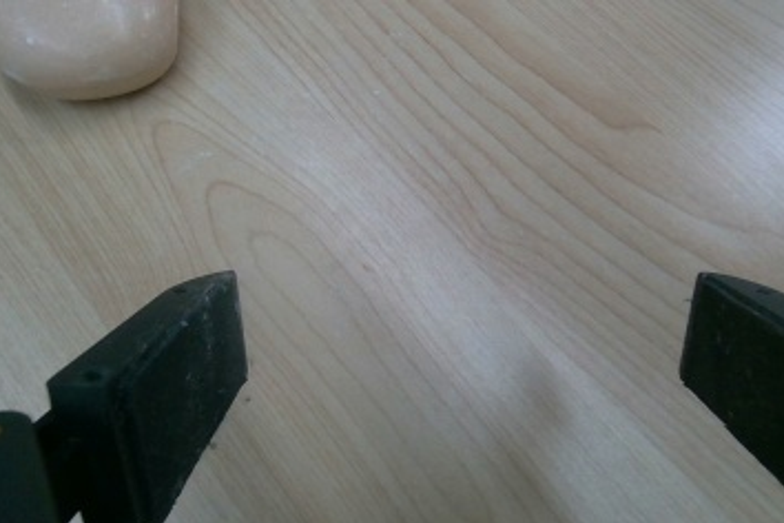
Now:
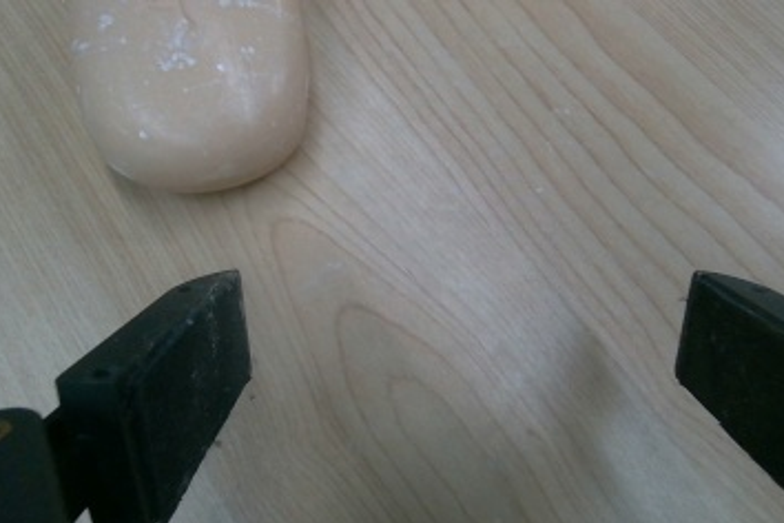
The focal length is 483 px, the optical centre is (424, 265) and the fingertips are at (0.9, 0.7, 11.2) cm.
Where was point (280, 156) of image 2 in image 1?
[153, 65]
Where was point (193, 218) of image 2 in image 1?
[85, 124]
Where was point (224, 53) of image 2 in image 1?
out of view
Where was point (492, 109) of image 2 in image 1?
[339, 35]
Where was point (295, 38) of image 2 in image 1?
out of view
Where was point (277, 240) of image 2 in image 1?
[158, 137]
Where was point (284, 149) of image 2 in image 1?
[156, 60]
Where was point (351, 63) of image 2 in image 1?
[221, 4]
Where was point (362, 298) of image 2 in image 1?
[228, 177]
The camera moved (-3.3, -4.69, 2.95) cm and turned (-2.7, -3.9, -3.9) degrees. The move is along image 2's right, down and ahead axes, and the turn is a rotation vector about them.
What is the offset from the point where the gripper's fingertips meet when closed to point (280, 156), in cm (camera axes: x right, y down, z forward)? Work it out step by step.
Same point in image 1: (153, 65)
Lens distortion: small
Corrected for the turn = (153, 65) rotated by (2.7, 3.9, 3.9) degrees = (204, 28)
Disparity in y = 28 - 156 = -128 px
Pixels from centre = 28 - 265 = -237 px
Depth = (focal length · move down - pixels from centre · move ahead) / disparity = (483 · (-4.69) - (-237) · 2.95) / (-128) = (-2265.27 - (-699.15)) / (-128) = -1566.12 / (-128) = 12.2 cm
Right of the camera = (x - centre x) · depth / focal length = (280 - 424) · 12.2 / 483 = -3.6 cm
Down from the camera = (y - centre y) · depth / focal length = (156 - 265) · 12.2 / 483 = -2.8 cm
Offset = (right, down, depth) - fingertips = (-3.6, -2.8, 12.2) - (0.9, 0.7, 11.2) = (-4.5, -3.5, 1.0) cm
Between the fingers? no
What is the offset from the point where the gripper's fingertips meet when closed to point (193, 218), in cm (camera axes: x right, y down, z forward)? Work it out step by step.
Same point in image 1: (85, 124)
Lens distortion: small
Corrected for the turn = (85, 124) rotated by (2.7, 3.9, 3.9) degrees = (138, 84)
Disparity in y = 84 - 218 = -134 px
Pixels from centre = 84 - 265 = -181 px
Depth = (focal length · move down - pixels from centre · move ahead) / disparity = (483 · (-4.69) - (-181) · 2.95) / (-134) = (-2265.27 - (-533.95)) / (-134) = -1731.32 / (-134) = 12.9 cm
Right of the camera = (x - centre x) · depth / focal length = (193 - 424) · 12.9 / 483 = -6.2 cm
Down from the camera = (y - centre y) · depth / focal length = (218 - 265) · 12.9 / 483 = -1.3 cm
Offset = (right, down, depth) - fingertips = (-6.2, -1.3, 12.9) - (0.9, 0.7, 11.2) = (-7.1, -2.0, 1.7) cm
Between the fingers? no
